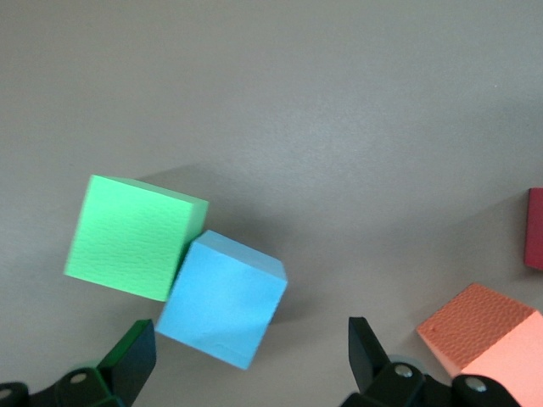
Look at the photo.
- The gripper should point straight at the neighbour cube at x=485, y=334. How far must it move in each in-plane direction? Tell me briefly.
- Shift 147 millimeters to the right and 28 millimeters down.
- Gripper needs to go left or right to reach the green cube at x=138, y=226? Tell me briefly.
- Should be left.
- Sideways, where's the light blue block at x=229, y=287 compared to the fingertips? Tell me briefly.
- 15 millimeters to the left, roughly.
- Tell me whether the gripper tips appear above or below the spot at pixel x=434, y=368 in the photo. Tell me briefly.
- In the photo, the gripper tips are above the spot at pixel x=434, y=368.
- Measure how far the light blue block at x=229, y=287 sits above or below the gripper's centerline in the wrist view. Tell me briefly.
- That's 7 millimeters up, gripper frame.
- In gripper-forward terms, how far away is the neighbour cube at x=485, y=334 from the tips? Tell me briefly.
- 39 millimeters from the fingertips.
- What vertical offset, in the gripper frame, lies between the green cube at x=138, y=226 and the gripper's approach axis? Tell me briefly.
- 44 millimeters up relative to the gripper axis.
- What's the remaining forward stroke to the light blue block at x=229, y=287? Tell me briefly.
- Something like 32 millimeters.
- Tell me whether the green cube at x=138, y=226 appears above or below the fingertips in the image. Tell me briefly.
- The green cube at x=138, y=226 appears above the fingertips in the image.
